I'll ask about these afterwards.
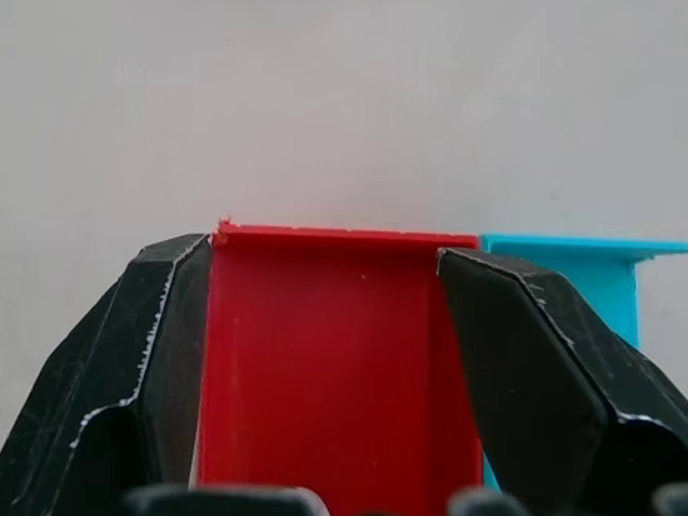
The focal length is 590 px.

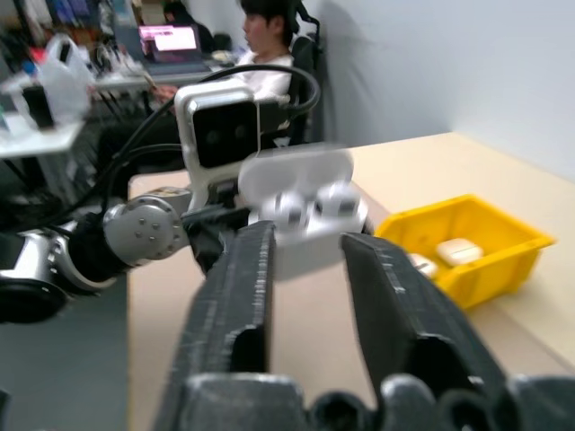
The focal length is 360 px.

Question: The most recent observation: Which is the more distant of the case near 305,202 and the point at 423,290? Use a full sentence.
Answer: Between the case near 305,202 and the point at 423,290, the more distant from the lens is the case near 305,202.

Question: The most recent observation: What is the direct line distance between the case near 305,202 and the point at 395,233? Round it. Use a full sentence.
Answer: As the crow flies, the case near 305,202 to the point at 395,233 is 0.30 meters.

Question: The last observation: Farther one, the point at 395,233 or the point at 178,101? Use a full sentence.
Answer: Of the point at 395,233 and the point at 178,101, the one farther from the camera is the point at 395,233.

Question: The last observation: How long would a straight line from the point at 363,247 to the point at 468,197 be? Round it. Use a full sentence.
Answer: The distance from the point at 363,247 to the point at 468,197 is 0.44 meters.

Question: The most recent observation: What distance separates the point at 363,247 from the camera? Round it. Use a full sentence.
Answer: Looking through the camera, the point at 363,247 is about 0.08 meters away.

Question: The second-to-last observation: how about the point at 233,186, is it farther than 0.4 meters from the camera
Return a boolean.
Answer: False

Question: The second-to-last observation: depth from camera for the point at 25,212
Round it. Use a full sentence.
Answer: The distance between the lens and the point at 25,212 is 0.16 meters.

